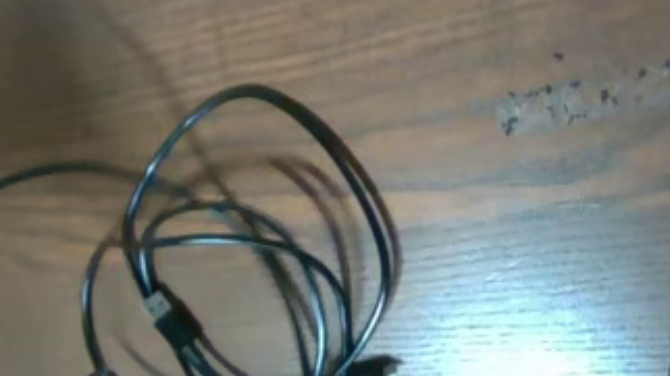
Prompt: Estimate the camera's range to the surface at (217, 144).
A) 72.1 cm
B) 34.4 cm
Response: B

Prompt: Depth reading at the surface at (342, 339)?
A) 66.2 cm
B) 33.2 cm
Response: B

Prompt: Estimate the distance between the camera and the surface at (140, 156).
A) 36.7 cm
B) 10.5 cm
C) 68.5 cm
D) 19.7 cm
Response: A

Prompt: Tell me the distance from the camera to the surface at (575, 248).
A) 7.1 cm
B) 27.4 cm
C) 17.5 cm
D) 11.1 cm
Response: B

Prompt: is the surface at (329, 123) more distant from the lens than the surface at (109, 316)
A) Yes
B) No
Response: B

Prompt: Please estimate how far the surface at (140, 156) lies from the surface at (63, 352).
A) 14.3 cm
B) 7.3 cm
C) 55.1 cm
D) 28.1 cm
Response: A

